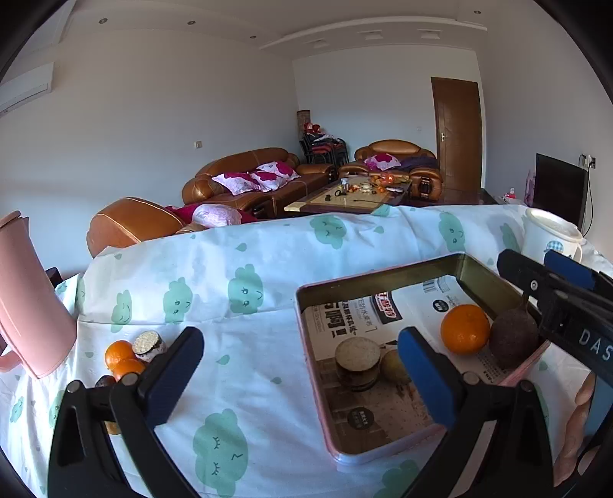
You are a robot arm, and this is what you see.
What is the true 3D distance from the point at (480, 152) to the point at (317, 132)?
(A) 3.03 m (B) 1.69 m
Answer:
A
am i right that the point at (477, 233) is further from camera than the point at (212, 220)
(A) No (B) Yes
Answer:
A
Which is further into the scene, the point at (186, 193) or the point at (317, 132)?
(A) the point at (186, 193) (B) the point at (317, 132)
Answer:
B
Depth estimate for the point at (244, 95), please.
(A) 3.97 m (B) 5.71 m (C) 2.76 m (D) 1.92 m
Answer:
C
